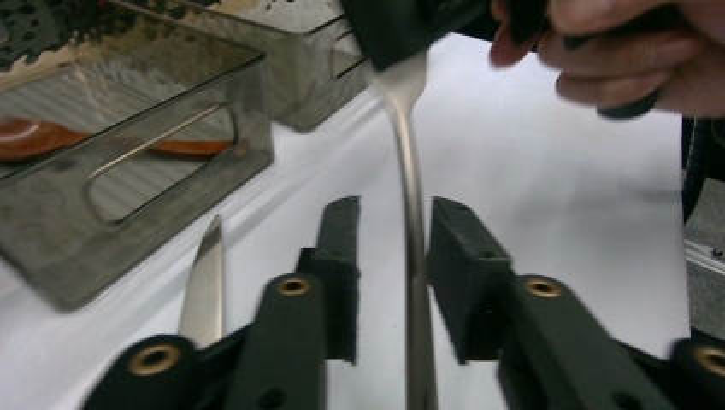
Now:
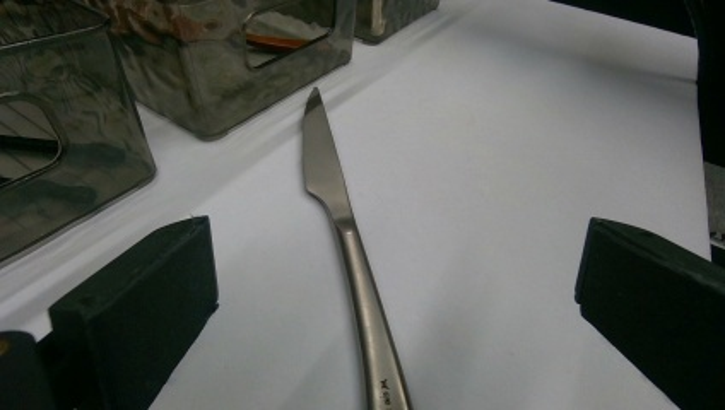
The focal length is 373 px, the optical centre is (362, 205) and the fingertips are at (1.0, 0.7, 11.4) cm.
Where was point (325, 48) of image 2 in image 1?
[241, 150]
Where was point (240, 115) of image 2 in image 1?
[114, 270]
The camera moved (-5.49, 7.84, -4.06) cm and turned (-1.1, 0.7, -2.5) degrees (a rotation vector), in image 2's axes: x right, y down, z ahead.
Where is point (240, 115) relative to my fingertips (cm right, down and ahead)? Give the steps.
Same point in image 1: (114, 270)
Lens distortion: small
With the camera's turn undone = (114, 270) rotated by (1.1, -0.7, 2.5) degrees = (106, 252)
Parallax in y = 252 - 115 = 137 px
Pixels from centre = 252 - 205 = 47 px
Depth = (focal length * move down - pixels from centre * move ahead) / parallax = (373 * 7.84 - 47 * (-4.06)) / 137 = (2924.32 - (-190.82)) / 137 = 3115.14 / 137 = 22.7 cm
Right of the camera = (x - centre x) * depth / focal length = (240 - 362) * 22.7 / 373 = -7.4 cm
Down from the camera = (y - centre y) * depth / focal length = (115 - 205) * 22.7 / 373 = -5.5 cm
Offset = (right, down, depth) - fingertips = (-7.4, -5.5, 22.7) - (1.0, 0.7, 11.4) = (-8.4, -6.2, 11.3) cm
Between the fingers? no
